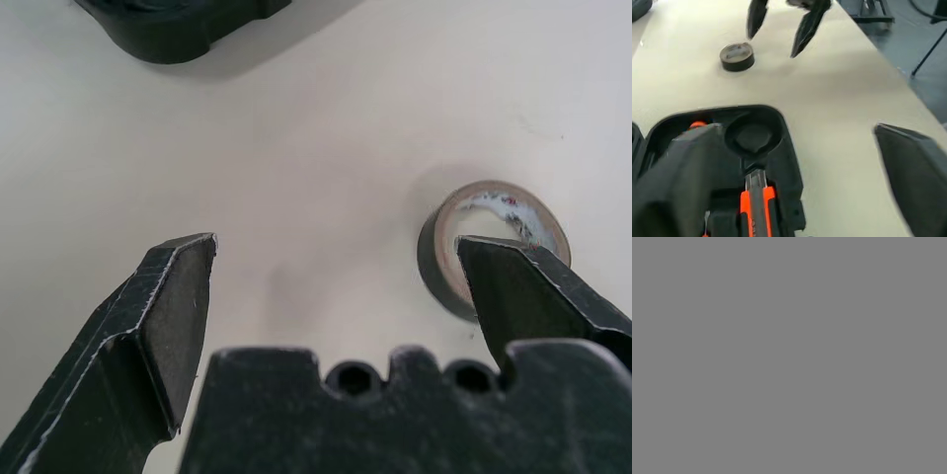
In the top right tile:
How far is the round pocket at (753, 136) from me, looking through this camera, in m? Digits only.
0.232
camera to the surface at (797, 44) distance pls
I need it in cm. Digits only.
30.5
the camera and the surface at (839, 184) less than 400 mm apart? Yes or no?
Yes.
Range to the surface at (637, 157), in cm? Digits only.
20.9
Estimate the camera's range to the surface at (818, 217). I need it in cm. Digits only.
19.7
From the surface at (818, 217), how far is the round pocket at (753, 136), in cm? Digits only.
9.2
